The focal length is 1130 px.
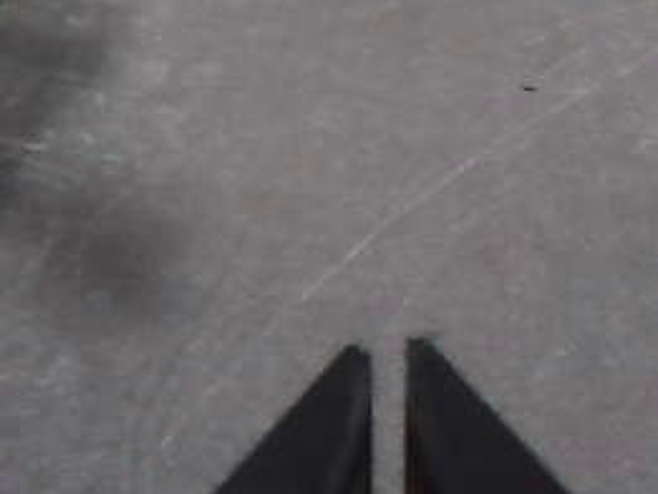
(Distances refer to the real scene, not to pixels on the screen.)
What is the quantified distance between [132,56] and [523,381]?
213 mm

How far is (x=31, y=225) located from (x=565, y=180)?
7.20 inches

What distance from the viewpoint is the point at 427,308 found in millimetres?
340

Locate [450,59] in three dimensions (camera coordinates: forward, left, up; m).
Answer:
(0.471, -0.051, 0.079)

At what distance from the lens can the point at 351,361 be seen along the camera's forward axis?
0.394ft

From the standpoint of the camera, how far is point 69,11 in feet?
1.539

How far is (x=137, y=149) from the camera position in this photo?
39.2 centimetres

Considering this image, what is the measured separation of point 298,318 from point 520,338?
0.064m

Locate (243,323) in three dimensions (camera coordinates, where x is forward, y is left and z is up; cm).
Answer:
(32.6, 2.4, -2.1)

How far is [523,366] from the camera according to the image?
324 millimetres

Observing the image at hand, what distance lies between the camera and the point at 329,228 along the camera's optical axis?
1.203ft

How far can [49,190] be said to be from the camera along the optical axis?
368mm

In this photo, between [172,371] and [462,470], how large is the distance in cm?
22.2

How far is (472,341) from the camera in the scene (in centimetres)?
33.0

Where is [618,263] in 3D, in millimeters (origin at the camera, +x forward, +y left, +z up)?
(367, -94, -5)

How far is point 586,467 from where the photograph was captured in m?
0.297
